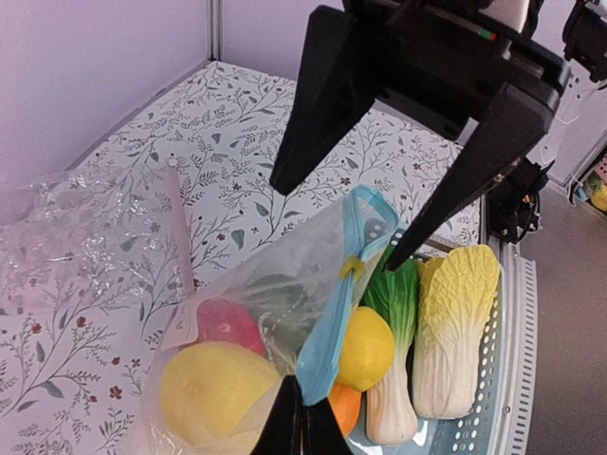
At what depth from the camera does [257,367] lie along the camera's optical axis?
0.167m

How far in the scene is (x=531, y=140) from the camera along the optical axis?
8.4cm

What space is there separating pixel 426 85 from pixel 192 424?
204 mm

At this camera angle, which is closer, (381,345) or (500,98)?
(500,98)

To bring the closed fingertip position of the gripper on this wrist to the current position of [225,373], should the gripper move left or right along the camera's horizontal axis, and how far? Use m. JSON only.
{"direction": "left", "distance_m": 0.040}

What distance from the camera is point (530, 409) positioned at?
0.328 metres

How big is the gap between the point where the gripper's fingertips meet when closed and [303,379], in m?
0.009

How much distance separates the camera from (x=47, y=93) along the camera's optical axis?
1.285ft

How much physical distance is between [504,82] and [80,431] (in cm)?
46.4

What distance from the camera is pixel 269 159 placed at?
54.8 centimetres

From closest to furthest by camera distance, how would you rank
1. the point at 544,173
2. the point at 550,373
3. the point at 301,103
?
the point at 301,103, the point at 550,373, the point at 544,173

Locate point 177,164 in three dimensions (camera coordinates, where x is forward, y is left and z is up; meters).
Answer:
(0.518, 0.208, 0.100)

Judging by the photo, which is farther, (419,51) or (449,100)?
(449,100)

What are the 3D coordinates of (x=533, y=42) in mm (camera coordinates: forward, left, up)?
(83, -85, 66)

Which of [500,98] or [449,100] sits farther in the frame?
[449,100]

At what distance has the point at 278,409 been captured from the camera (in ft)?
0.237

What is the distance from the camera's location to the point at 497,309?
13.40 inches

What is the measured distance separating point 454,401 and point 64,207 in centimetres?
60.4

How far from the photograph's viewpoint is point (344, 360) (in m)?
0.266

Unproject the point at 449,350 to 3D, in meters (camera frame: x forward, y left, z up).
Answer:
(0.304, -0.159, -0.136)

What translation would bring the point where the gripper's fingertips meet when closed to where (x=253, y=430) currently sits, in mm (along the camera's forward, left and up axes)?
(41, 23, -49)

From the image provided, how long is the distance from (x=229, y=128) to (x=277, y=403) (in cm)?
57.9

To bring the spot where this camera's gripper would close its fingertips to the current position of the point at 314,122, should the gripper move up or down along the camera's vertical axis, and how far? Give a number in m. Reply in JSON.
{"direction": "up", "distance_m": 0.092}

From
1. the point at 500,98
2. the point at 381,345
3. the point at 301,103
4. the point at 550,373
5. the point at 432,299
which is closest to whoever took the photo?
the point at 500,98

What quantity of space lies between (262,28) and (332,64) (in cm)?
74.6

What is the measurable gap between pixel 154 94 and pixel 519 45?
0.742 metres

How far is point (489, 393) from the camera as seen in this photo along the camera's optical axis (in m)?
0.284
